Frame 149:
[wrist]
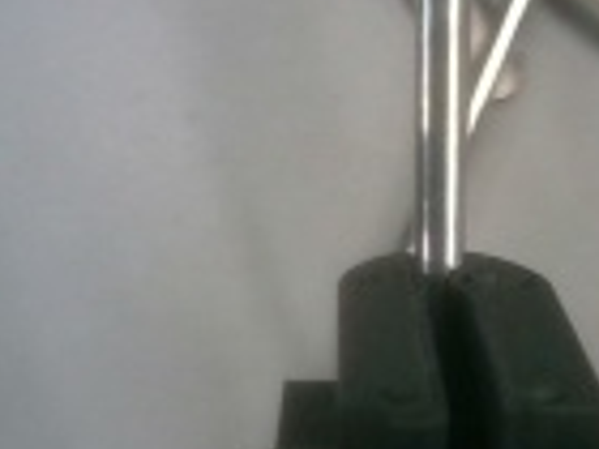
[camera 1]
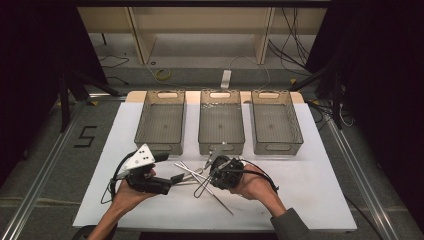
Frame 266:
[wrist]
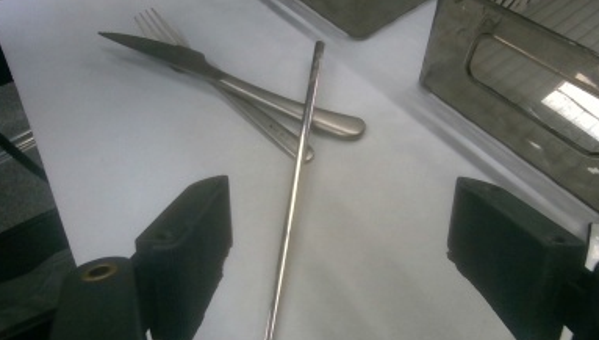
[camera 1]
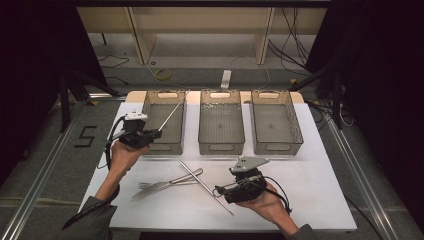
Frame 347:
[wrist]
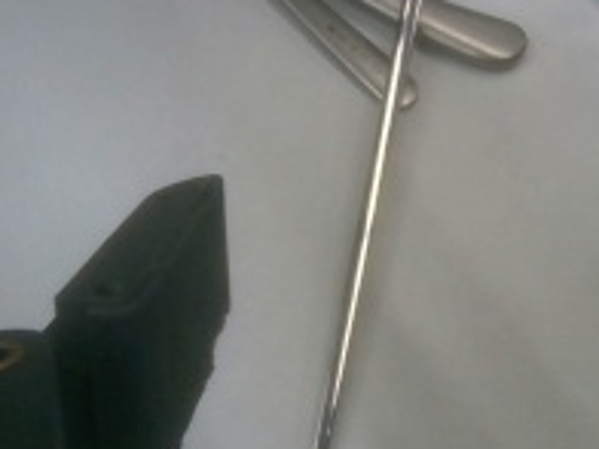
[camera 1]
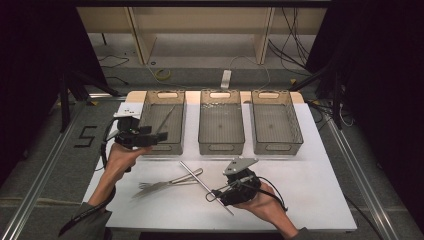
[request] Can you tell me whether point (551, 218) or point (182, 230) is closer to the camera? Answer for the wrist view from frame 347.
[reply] point (182, 230)
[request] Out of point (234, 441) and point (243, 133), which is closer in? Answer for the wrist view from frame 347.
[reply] point (234, 441)
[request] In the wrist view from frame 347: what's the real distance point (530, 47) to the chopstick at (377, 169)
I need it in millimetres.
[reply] 66
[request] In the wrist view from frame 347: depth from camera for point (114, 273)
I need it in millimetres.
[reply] 76
